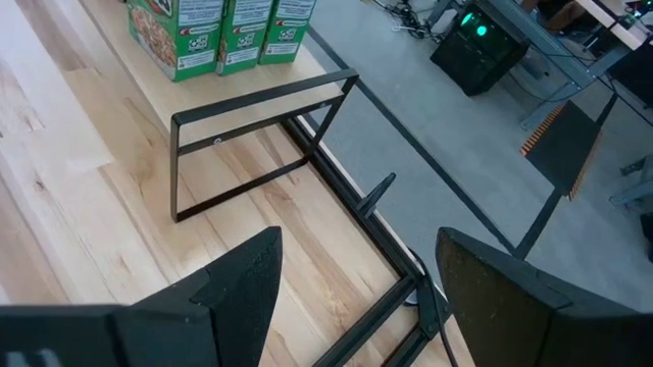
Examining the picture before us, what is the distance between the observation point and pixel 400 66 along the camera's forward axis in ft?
7.739

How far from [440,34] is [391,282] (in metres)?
2.781

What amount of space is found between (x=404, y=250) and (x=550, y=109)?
9.361 ft

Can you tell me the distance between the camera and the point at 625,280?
208.2 cm

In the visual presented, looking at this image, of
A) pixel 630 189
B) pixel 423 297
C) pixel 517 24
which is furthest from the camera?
pixel 630 189

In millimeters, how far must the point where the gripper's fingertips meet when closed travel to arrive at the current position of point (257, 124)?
235

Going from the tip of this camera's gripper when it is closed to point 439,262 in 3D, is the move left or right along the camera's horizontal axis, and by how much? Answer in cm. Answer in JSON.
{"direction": "right", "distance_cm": 2.3}

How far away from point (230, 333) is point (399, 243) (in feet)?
1.375

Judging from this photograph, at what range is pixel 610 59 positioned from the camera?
2.122 metres

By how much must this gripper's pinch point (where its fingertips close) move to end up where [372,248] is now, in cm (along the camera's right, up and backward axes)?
(4.8, -6.9, -35.3)

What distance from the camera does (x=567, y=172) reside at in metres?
2.517

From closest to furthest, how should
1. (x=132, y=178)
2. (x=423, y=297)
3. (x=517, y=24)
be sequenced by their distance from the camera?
(x=132, y=178), (x=423, y=297), (x=517, y=24)

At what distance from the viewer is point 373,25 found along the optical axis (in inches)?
98.49

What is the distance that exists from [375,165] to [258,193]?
1360 mm

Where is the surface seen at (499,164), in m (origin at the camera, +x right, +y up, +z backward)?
(1.134, 0.141, -2.219)

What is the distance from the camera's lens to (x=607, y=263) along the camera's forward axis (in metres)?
2.105

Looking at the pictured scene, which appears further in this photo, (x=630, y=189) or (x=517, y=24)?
(x=630, y=189)

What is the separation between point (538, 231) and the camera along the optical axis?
6.586 feet

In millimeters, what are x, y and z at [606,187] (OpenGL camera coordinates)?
(2227, -13, -2646)

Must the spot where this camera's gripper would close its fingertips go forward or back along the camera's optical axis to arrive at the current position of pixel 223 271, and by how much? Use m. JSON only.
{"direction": "back", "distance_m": 0.036}

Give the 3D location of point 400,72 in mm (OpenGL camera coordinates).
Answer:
(486, 789, -2313)

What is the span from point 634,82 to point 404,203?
3.516 metres

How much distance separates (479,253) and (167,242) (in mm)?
357

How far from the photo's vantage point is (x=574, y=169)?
2.595 m

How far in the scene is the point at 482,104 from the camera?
2.544 metres

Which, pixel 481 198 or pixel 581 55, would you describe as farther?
pixel 581 55

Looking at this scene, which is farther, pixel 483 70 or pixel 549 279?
pixel 483 70
